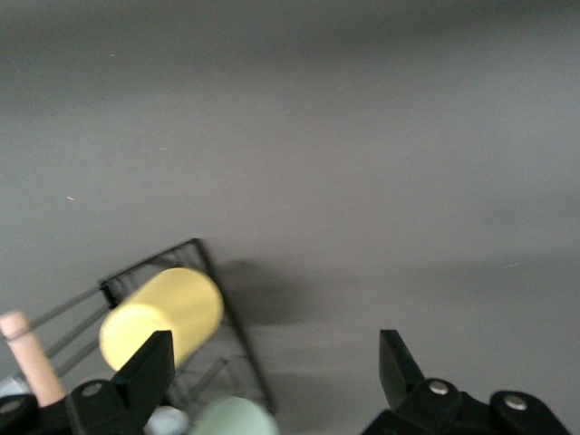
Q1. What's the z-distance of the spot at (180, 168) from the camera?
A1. Approx. 37.6 cm

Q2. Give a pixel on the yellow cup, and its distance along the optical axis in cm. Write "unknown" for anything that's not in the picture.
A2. (163, 318), 24.7 cm

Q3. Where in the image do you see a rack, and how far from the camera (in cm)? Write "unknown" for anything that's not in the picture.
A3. (232, 313), 39.9 cm

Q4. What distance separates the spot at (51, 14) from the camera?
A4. Approx. 36.2 cm

